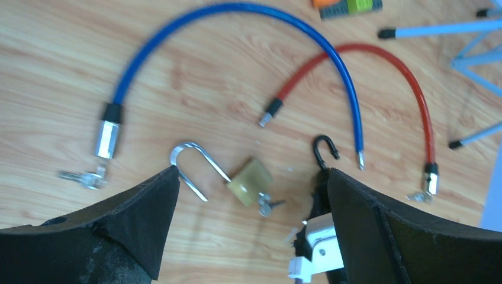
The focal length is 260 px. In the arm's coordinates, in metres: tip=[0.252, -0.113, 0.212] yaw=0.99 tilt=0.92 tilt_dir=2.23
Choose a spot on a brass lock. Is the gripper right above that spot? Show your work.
Brass lock: pixel (248, 186)
Going straight down, the gripper lands at: (192, 152)
Gap right in the image ≈ 0.075 m
Gap up in the image ≈ -0.047 m
Image right, in the arm's axes = (cos(yaw), sin(yaw)) = (cos(0.99), sin(0.99)) = (0.549, 0.836)
Image up, in the arm's axes = (-sin(yaw), cos(yaw)) = (-0.836, 0.549)
Move = gap right · image right + gap up · image up = 0.075 · (0.549, 0.836) + (-0.047) · (-0.836, 0.549) = (0.080, 0.037) m
New position = tip + move = (0.252, -0.113) + (0.080, 0.037) = (0.332, -0.076) m
Length of the move = √(0.080² + 0.037²) = 0.088 m
Lined up (within 0.02 m)? 0.088 ≥ 0.02, so no
